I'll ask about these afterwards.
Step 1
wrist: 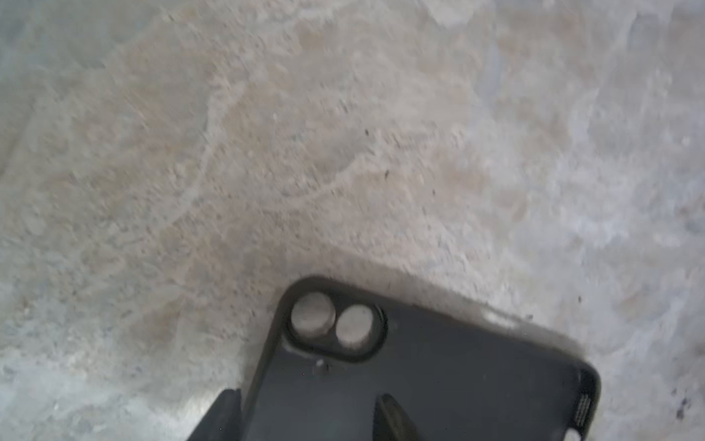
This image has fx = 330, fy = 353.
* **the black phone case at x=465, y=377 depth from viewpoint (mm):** 149
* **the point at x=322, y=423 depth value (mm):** 127
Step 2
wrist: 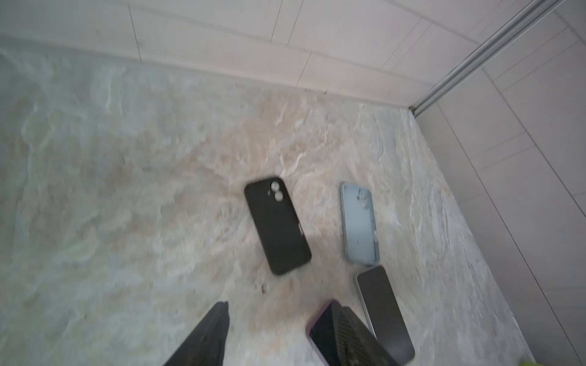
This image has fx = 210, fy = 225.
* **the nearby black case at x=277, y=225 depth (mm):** 341
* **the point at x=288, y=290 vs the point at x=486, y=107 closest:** point at x=288, y=290
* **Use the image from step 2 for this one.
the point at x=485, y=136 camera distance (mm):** 561
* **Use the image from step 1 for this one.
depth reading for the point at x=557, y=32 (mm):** 151
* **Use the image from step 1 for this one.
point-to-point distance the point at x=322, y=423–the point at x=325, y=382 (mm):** 15
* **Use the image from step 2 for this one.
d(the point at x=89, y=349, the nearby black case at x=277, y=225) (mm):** 255
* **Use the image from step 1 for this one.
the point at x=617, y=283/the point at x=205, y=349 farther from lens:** point at x=617, y=283
